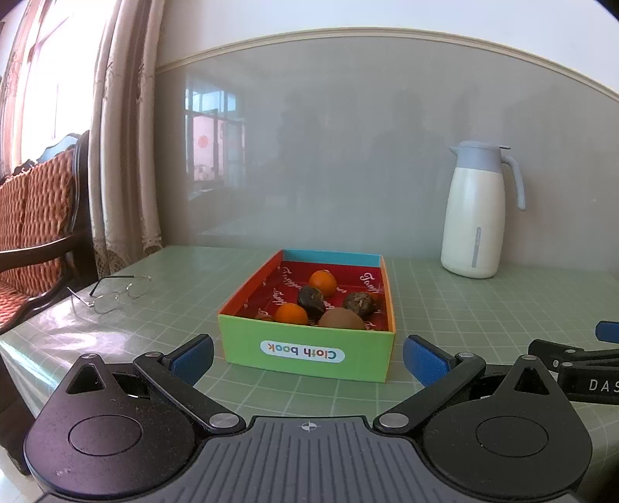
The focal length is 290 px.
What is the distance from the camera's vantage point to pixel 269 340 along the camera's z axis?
0.842 feet

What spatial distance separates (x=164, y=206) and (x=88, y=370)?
791 millimetres

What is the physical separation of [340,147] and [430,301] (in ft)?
1.284

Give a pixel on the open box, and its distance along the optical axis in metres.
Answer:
(307, 349), 0.253 metres

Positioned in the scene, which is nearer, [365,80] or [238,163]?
[365,80]

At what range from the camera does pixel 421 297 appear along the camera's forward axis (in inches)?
17.06

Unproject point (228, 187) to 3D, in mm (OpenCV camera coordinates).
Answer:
(-206, -200, 695)

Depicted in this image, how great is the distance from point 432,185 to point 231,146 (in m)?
0.489

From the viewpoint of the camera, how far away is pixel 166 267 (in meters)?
0.562

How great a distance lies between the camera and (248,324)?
10.04 inches

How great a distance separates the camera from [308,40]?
1.771ft

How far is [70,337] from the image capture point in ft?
0.930

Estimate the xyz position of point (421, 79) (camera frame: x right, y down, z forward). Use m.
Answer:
(0.251, -0.420, 0.516)

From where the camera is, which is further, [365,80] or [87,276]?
[87,276]

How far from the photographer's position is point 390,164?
59.6 cm

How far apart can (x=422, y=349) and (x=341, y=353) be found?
0.141 meters

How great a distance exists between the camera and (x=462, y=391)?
73 mm

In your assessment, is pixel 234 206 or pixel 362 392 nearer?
pixel 362 392
